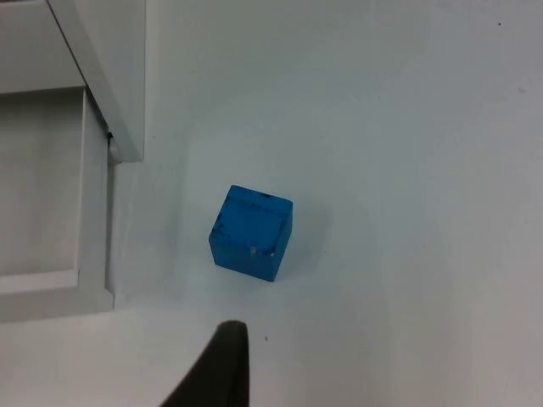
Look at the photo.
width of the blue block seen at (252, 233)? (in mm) 59 mm, roughly.
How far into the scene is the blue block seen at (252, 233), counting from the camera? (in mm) Depth: 373 mm.
